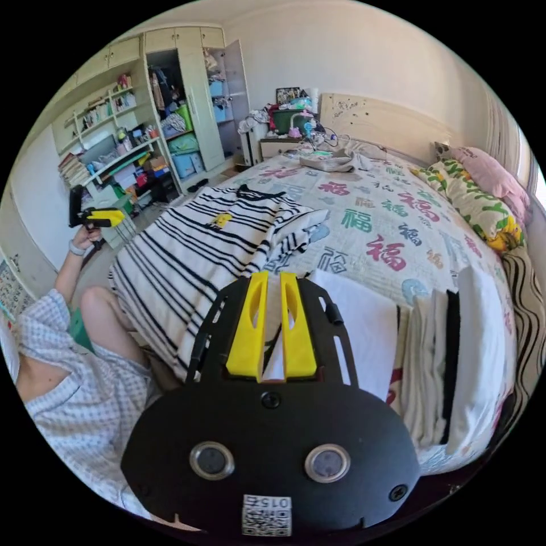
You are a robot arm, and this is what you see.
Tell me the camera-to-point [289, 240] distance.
0.356 meters.
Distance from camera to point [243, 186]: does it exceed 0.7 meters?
No.
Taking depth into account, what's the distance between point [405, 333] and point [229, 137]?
2.976 meters.
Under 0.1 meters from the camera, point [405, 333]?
No.
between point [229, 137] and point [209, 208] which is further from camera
Point [229, 137].
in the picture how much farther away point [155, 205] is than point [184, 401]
1.652 meters.
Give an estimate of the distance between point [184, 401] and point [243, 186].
0.660 meters.
